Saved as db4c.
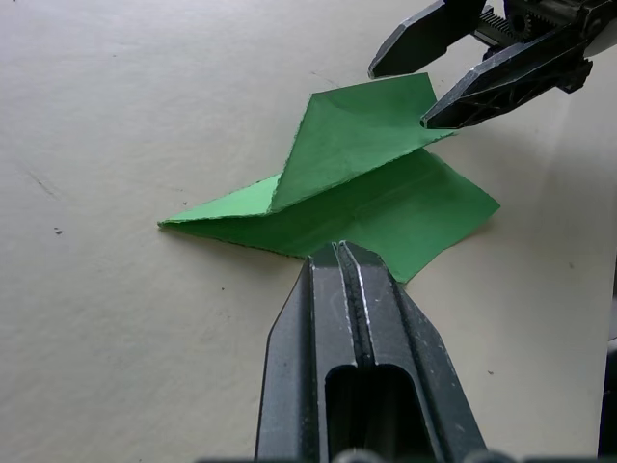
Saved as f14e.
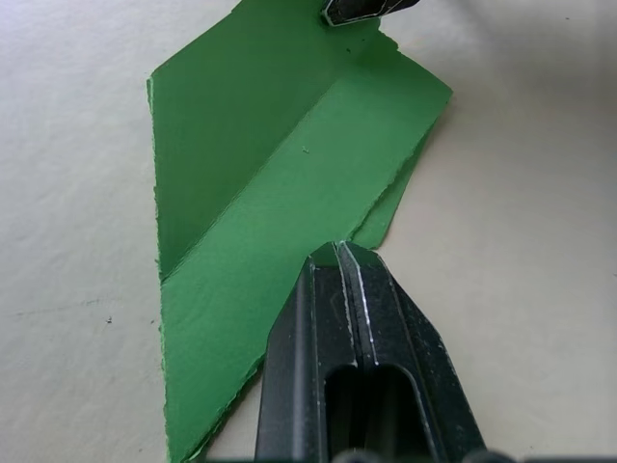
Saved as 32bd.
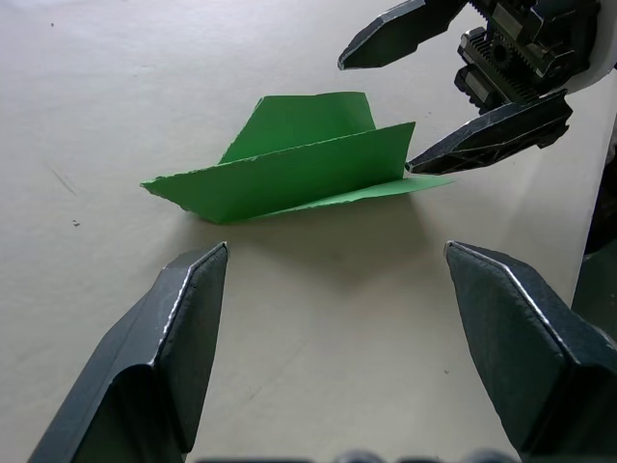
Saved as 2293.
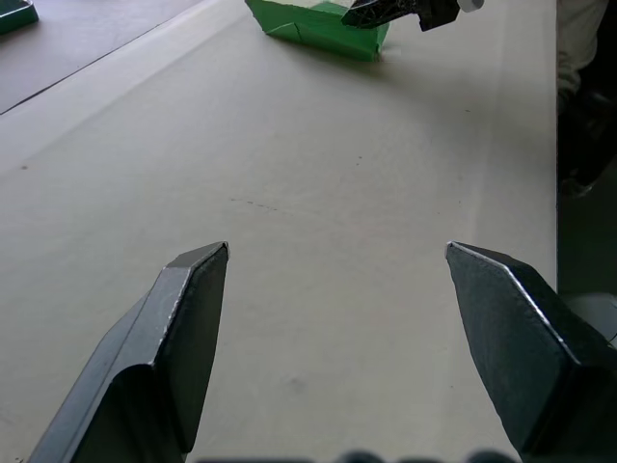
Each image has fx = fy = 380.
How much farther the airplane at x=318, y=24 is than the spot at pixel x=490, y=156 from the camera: 54mm.
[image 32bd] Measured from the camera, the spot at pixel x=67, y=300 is 131mm away.
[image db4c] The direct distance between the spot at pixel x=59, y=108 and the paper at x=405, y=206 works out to 157mm.
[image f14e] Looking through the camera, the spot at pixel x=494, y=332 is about 102mm away.
